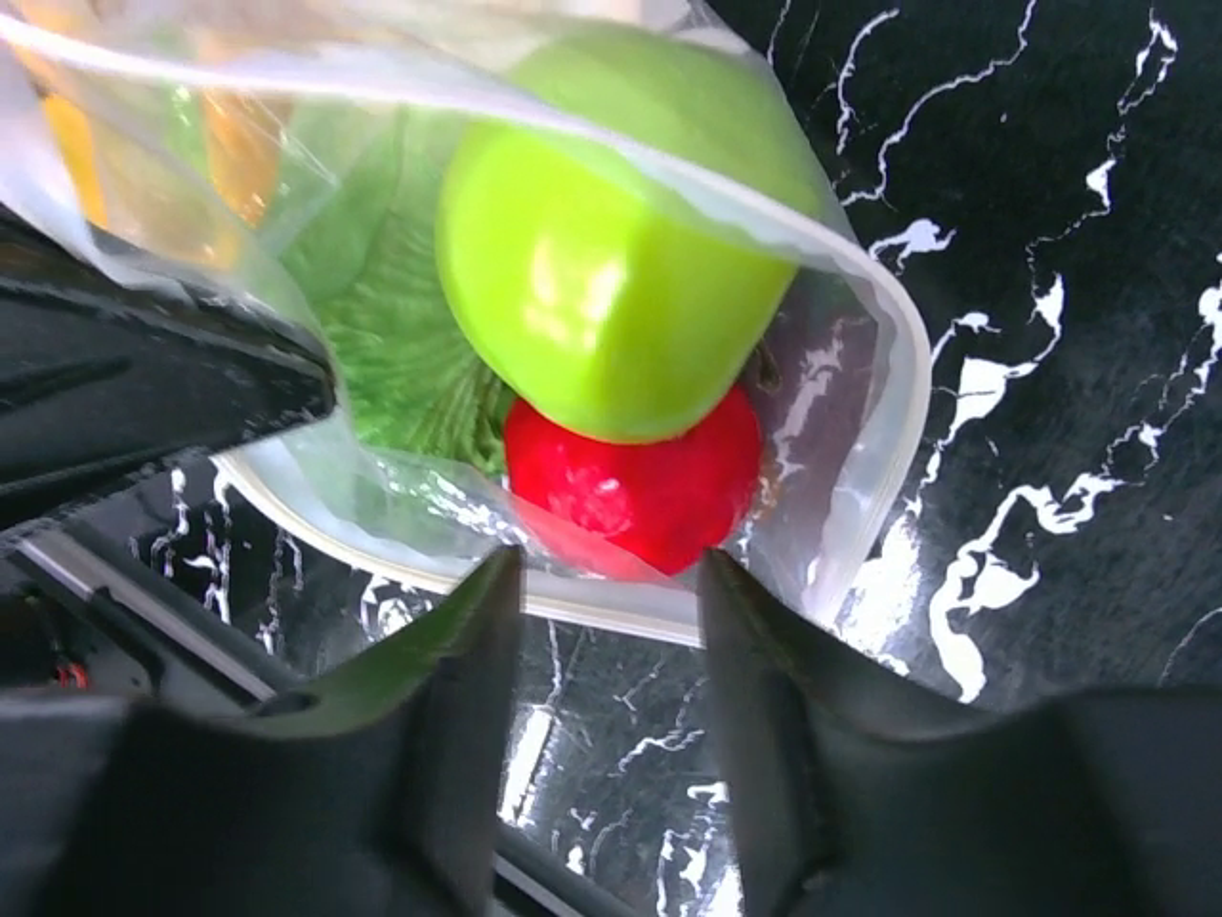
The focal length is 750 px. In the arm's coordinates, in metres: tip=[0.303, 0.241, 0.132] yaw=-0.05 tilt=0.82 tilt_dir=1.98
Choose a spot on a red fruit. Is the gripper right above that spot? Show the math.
Red fruit: at (663, 501)
Going straight down, the gripper lands at: (722, 499)
Error right in the image ≈ -0.012 m
Error up in the image ≈ 0.001 m
Image right, in the arm's axes = (cos(yaw), sin(yaw)) = (cos(-0.05), sin(-0.05)) = (0.999, -0.050)
Image up, in the arm's axes = (-sin(yaw), cos(yaw)) = (0.050, 0.999)
Move = error right · image right + error up · image up = -0.012 · (0.999, -0.050) + 0.001 · (0.050, 0.999) = (-0.012, 0.002) m
New position = tip + move = (0.303, 0.241) + (-0.012, 0.002) = (0.291, 0.243) m
Length of the move = √((-0.012)² + 0.002²) = 0.012 m
Lined up (within 0.02 m)? 0.012 < 0.02, so yes
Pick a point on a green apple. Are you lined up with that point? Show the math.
Green apple: at (621, 310)
Going straight down, the gripper lands at: (722, 499)
Error right in the image ≈ 0.000 m
Error up in the image ≈ 0.050 m
Image right, in the arm's axes = (cos(yaw), sin(yaw)) = (cos(-0.05), sin(-0.05)) = (0.999, -0.050)
Image up, in the arm's axes = (-sin(yaw), cos(yaw)) = (0.050, 0.999)
Move = error right · image right + error up · image up = 0.000 · (0.999, -0.050) + 0.050 · (0.050, 0.999) = (0.003, 0.050) m
New position = tip + move = (0.303, 0.241) + (0.003, 0.050) = (0.306, 0.291) m
Length of the move = √(0.003² + 0.050²) = 0.050 m
Lined up (within 0.02 m)? 0.050 ≥ 0.02, so no
